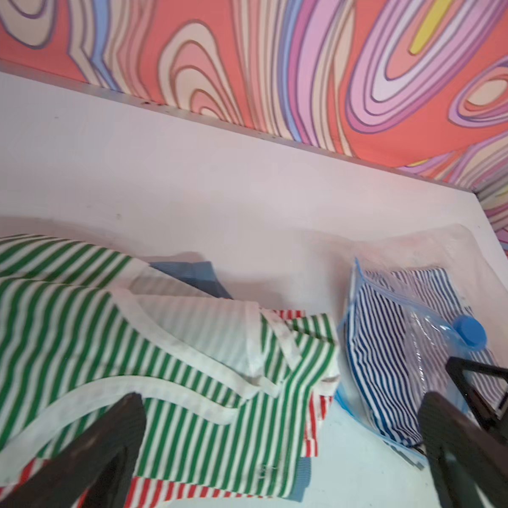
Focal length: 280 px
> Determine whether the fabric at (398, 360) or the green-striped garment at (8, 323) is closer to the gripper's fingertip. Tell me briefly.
The green-striped garment.
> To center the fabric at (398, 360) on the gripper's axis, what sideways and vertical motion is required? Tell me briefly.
You'd move 15.7 cm right and 20.4 cm down.
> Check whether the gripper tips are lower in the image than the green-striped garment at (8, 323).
Yes.
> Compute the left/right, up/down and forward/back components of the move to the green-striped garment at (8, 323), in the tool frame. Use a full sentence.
Move the gripper 17.8 cm left, 3.7 cm down and 8.4 cm forward.
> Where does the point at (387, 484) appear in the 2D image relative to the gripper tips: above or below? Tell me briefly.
In the 2D image, the point at (387, 484) is below the gripper tips.
